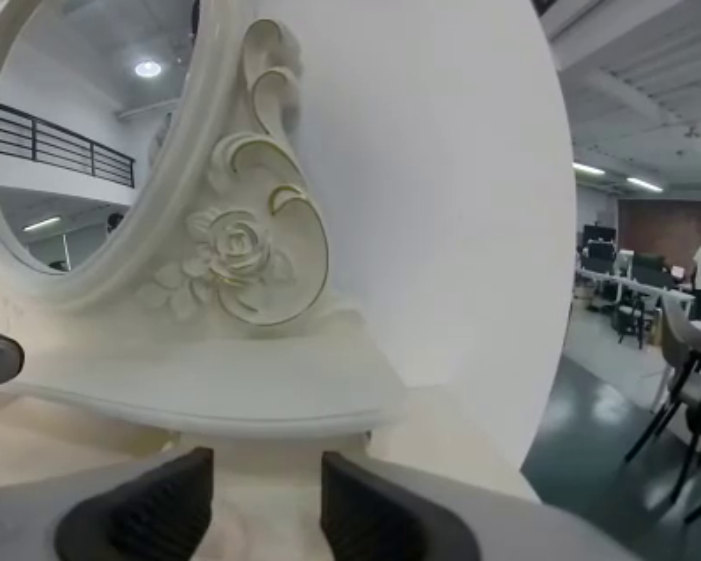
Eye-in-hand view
The spot at (286, 142) lies at roughly 23.3 centimeters from the camera.
As the crow flies, the spot at (336, 429) to the spot at (286, 142) is 23.8 centimeters.
The scene depth at the spot at (336, 429) is 13.8 centimeters.
The distance from the camera to the spot at (392, 327) is 28.6 centimeters.
